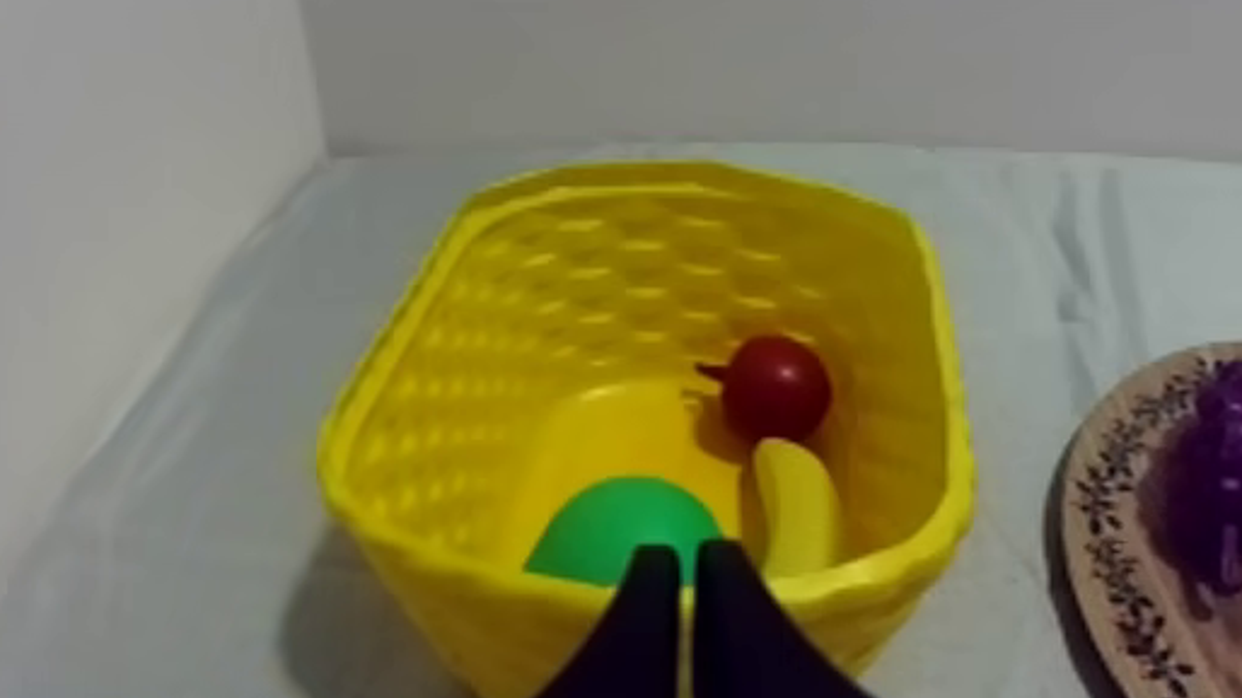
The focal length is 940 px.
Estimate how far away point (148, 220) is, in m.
0.49
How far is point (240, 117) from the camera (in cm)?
57.8
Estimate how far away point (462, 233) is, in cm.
37.6
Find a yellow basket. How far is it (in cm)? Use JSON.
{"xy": [605, 271], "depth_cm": 41.9}
